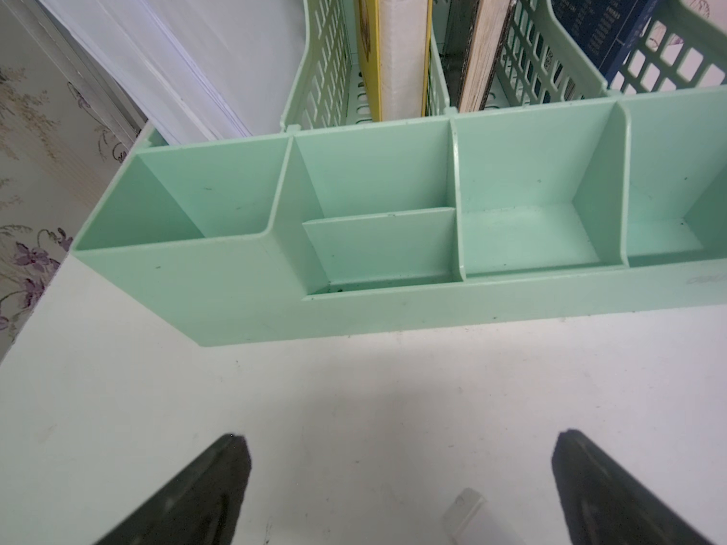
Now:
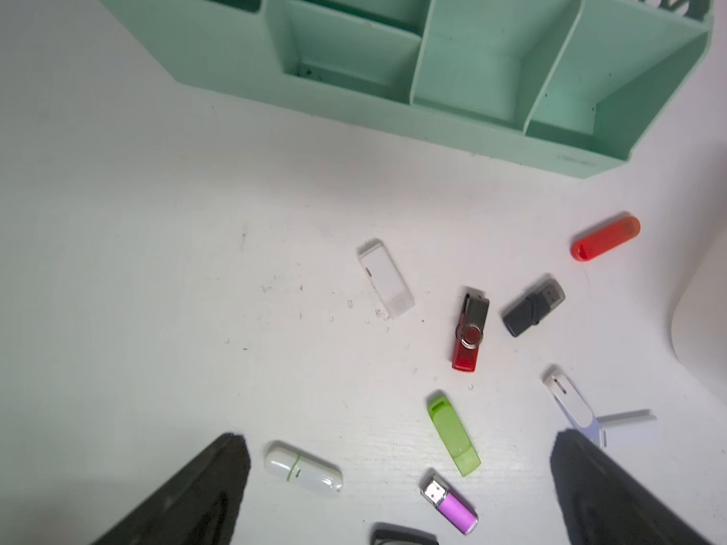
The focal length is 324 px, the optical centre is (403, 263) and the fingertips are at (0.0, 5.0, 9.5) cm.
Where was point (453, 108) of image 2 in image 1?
[518, 270]
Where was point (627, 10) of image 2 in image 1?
[682, 100]
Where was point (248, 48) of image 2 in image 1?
[262, 277]
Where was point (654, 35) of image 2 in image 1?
[726, 112]
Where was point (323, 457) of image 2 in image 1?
out of view
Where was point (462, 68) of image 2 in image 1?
[509, 230]
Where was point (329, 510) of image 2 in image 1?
out of view
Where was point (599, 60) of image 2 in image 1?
[668, 167]
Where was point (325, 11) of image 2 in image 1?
[343, 219]
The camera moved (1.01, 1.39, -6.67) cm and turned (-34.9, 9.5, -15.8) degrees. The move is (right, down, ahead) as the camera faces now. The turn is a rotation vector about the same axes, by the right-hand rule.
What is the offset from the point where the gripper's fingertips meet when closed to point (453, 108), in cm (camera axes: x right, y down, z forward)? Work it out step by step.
Same point in image 1: (518, 270)
Lens distortion: small
With the camera's turn undone = (518, 270) rotated by (34.9, -9.5, 15.8) degrees = (496, 86)
Parallax in x = 496 - 453 = 43 px
Pixels from centre = 496 - 403 = 93 px
Depth = (focal length × move right - pixels from centre × move ahead) / parallax = (324 × 1.01 - 93 × (-6.67)) / 43 = (327.24 - (-620.31)) / 43 = 947.55 / 43 = 22.0 cm
Right of the camera ≈ 3.4 cm
Down from the camera ≈ -9.9 cm
From the fingertips = (right, down, depth) - fingertips = (3.4, -9.9, 22.0) - (0.0, 5.0, 9.5) = (3.4, -14.9, 12.5) cm
Between the fingers? no
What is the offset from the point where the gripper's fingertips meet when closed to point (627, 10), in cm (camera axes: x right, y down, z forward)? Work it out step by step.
Same point in image 1: (682, 100)
Lens distortion: small
With the camera's turn undone = (682, 100) rotated by (34.9, -9.5, 15.8) degrees = (797, -89)
Parallax in x = 797 - 627 = 170 px
Pixels from centre = 797 - 403 = 394 px
Depth = (focal length × move right - pixels from centre × move ahead) / parallax = (324 × 1.01 - 394 × (-6.67)) / 170 = (327.24 - (-2627.98)) / 170 = 2955.22 / 170 = 17.4 cm
Right of the camera ≈ 12.1 cm
Down from the camera ≈ -12.8 cm
From the fingertips = (right, down, depth) - fingertips = (12.1, -12.8, 17.4) - (0.0, 5.0, 9.5) = (12.1, -17.8, 7.9) cm
Between the fingers? no
